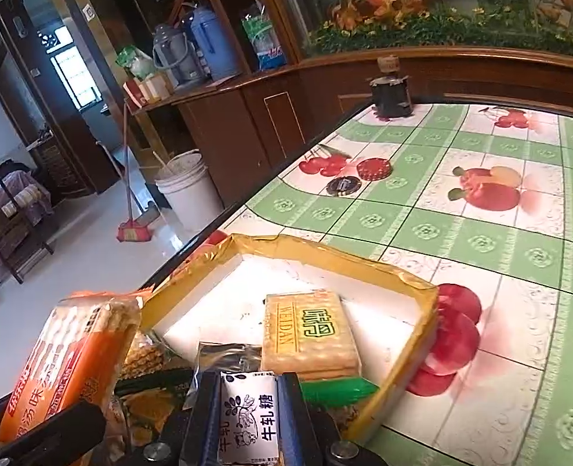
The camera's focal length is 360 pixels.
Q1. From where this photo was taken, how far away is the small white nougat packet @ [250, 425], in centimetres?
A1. approx. 10.4 cm

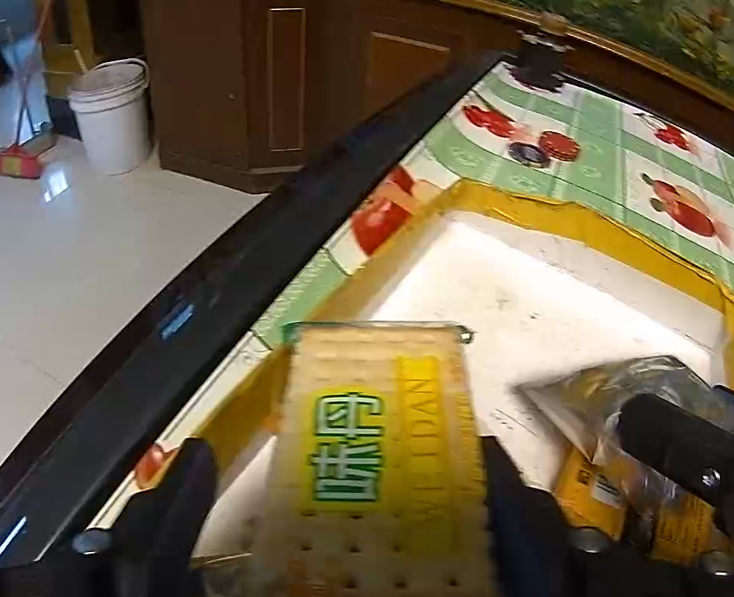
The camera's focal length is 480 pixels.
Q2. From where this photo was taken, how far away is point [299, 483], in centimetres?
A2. approx. 9.5 cm

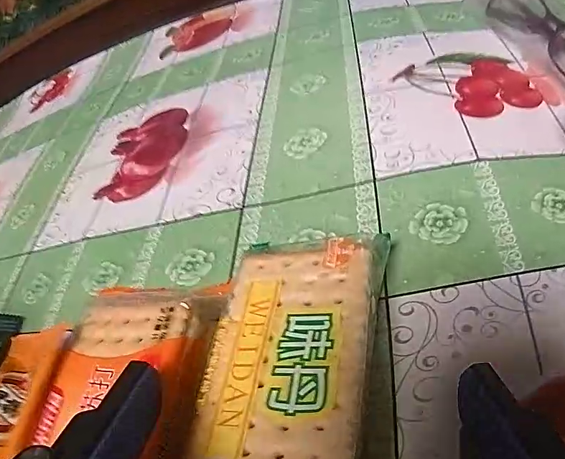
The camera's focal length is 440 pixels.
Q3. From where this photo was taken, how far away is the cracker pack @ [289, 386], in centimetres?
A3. approx. 11.1 cm

